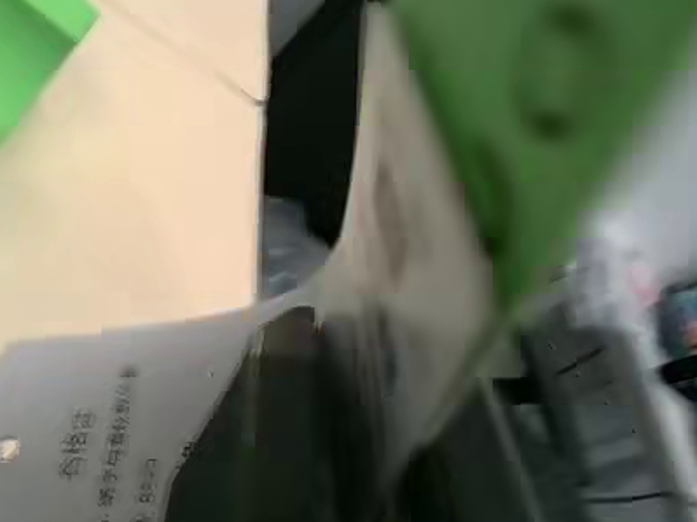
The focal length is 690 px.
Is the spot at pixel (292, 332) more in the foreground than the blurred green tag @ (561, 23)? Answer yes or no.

No

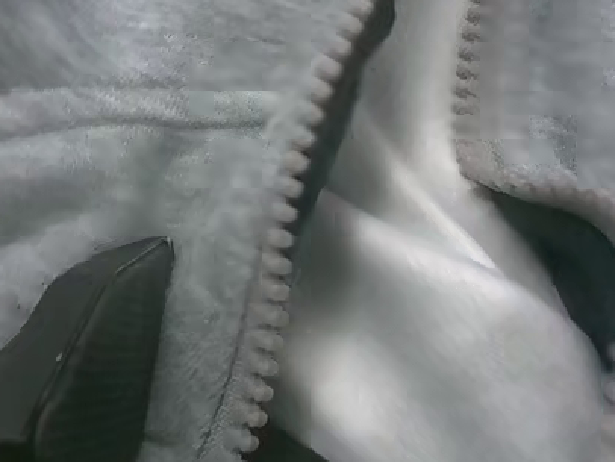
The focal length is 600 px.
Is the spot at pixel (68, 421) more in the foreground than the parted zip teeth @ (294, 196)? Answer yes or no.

Yes

